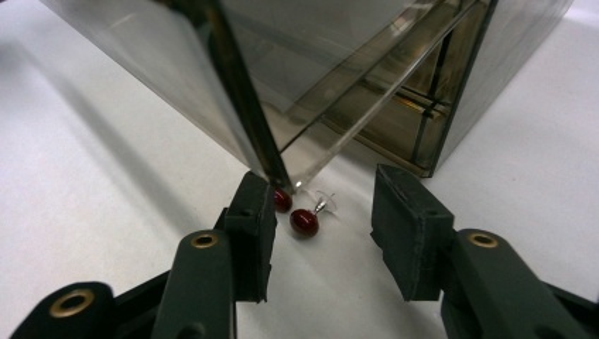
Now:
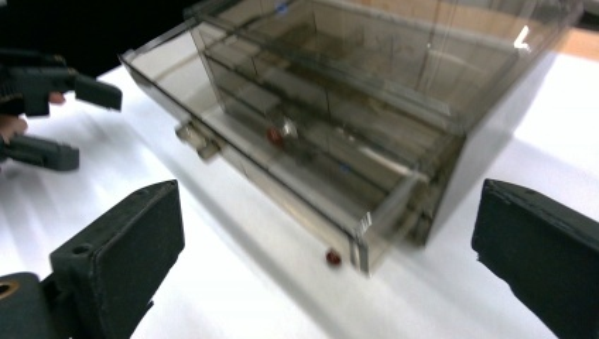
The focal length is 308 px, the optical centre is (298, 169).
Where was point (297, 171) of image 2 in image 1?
hidden
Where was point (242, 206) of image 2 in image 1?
[153, 135]
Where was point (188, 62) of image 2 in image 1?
out of view
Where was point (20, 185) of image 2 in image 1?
out of view
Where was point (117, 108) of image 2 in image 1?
out of view
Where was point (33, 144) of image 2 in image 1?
out of view
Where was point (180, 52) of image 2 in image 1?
out of view
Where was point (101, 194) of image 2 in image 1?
out of view
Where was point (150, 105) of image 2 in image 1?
[55, 21]
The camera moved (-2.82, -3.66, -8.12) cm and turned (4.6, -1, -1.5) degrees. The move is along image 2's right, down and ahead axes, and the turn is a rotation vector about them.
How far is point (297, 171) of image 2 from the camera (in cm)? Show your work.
Match in image 1: hidden, so can't triangulate
Depth by eye ~ 25.9 cm
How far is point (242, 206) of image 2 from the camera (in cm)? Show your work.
Match in image 1: (153, 135)
Lens distortion: small
Corrected for the turn = (153, 135) rotated by (-4.6, 1, 1.5) degrees = (161, 156)
Parallax in x = 161 - 242 = -81 px
Pixels from centre = 161 - 298 = -137 px
Depth = (focal length * move right - pixels from centre * move ahead) / parallax = (308 * (-2.82) - (-137) * (-8.12)) / (-81) = (-868.56 - 1112.44) / (-81) = -1981 / (-81) = 24.5 cm
